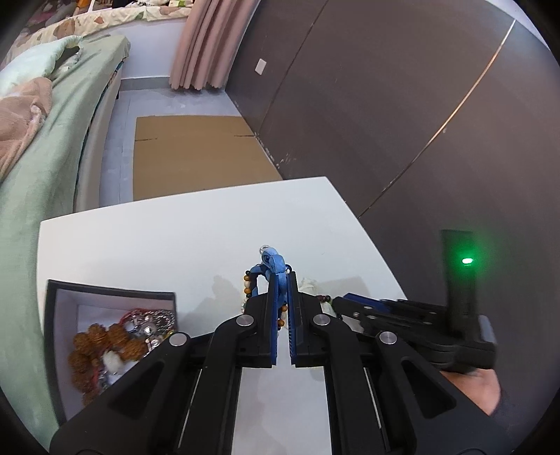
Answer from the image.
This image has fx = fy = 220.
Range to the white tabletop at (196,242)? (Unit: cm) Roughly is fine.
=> It's 21 cm away.
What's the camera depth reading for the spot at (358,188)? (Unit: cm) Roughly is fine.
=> The spot at (358,188) sits about 72 cm away.
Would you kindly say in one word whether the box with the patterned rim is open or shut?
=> Open
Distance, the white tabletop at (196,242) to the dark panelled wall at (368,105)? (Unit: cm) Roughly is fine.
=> Approximately 70 cm.
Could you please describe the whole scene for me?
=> A hand-held gripper is positioned over a white table, with a beaded item hanging by its jaws and an open box of jewellery-like pieces to one side. Behind the table are a flat piece of cardboard, a pink curtain and what looks like a bed with a pale green cover. A dark panelled surface fills the right side of the view.
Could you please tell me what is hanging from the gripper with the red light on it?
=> The light on the gripper is actually green, and a blue cord with brown beads is hanging near the gripper's jaws.
